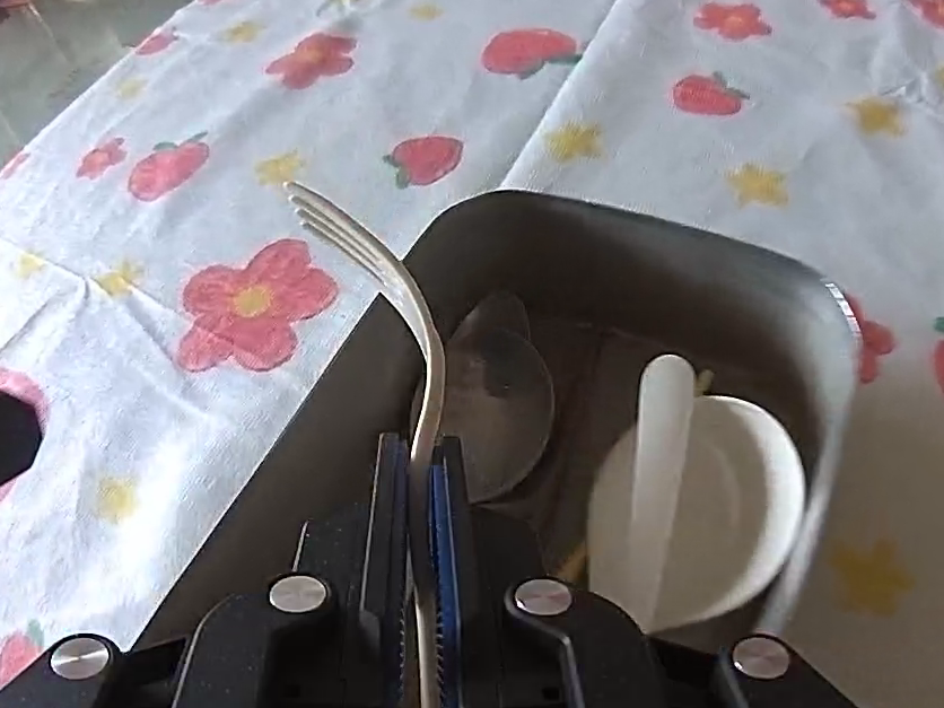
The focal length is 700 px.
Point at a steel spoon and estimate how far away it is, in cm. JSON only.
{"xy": [505, 395], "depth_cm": 19.4}
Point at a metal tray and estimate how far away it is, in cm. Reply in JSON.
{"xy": [835, 417], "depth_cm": 14.0}
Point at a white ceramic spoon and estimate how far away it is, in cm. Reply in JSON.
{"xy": [706, 487], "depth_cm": 15.8}
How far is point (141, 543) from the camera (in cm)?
20.9
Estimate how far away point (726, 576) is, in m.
0.149
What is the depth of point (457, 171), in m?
0.296
